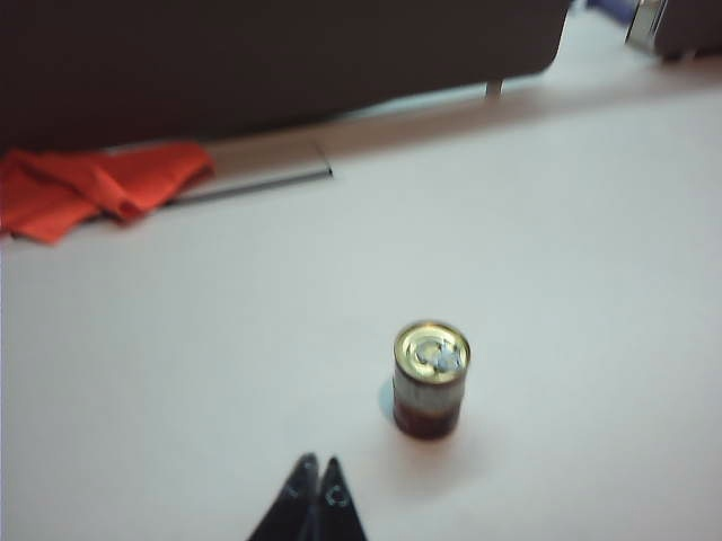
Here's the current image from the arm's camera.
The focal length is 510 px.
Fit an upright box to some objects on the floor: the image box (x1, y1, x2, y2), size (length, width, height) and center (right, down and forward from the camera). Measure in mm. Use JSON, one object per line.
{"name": "small metal can", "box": [394, 321, 470, 438], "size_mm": [55, 51, 73], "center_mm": [49, 85, 376]}

